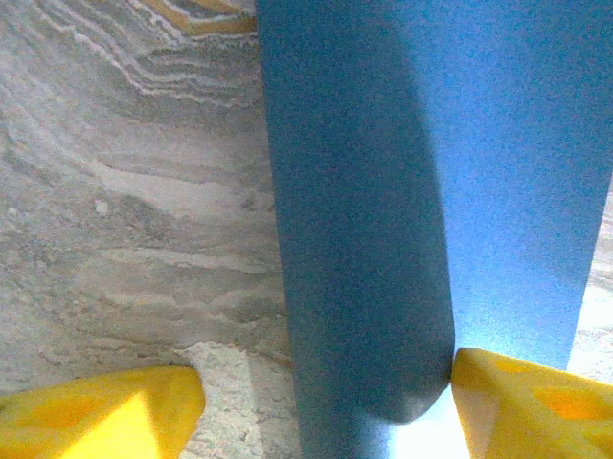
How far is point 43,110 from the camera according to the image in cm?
6.3

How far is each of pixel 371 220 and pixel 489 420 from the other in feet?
0.15

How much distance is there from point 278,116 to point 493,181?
0.05m

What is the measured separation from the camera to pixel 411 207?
77 millimetres

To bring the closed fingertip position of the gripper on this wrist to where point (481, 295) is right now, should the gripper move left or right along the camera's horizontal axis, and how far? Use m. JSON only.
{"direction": "right", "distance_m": 0.040}

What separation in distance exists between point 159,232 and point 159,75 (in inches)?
1.16

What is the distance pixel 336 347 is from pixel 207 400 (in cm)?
3.6

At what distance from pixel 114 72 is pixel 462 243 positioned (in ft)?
0.25

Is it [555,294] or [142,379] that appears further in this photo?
[555,294]

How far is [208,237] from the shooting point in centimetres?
7.7

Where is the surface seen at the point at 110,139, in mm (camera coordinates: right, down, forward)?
(-36, -16, 66)

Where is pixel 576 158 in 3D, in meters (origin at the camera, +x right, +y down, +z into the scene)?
(0.061, -0.016, 0.085)

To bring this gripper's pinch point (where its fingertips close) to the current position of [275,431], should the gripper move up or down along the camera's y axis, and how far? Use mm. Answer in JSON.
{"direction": "down", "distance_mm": 19}

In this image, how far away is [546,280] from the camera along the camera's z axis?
9.6 cm

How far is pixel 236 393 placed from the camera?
0.09 metres

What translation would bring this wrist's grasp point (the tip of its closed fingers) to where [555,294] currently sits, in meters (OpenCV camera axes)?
(0.064, -0.018, 0.006)

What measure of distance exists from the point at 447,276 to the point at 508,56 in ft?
0.16

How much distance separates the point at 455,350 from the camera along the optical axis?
0.09 meters

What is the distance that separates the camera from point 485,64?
73 millimetres

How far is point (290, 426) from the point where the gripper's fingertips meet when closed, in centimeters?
2.0

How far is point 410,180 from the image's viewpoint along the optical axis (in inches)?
2.97

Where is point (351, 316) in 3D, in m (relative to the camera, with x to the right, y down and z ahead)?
(0.008, 0.018, 0.080)

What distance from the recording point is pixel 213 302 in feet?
0.27

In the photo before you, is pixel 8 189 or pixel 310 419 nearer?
pixel 8 189

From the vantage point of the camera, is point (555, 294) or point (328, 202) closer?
point (328, 202)
